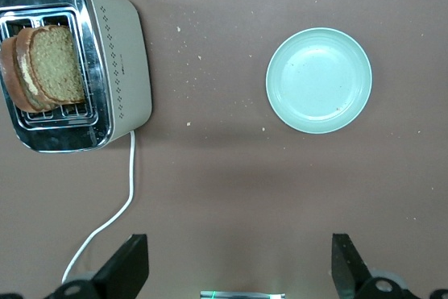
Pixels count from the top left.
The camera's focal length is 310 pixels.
Input: Horizontal and vertical move so the jaws point at the toaster?
Output: Left: 21.6 centimetres, up: 18.4 centimetres.
Input: how far do the fingers have to go forward to get to the slice seen at x=47, y=58
Output: 25.3 centimetres.
Input: For the tool to point directly at the slice seen at x=47, y=58, does it move up or down in the camera picture?
Output: Up.
Input: left/right distance from the fingertips to the slice seen at x=47, y=58
Output: Left: 27.0 centimetres.
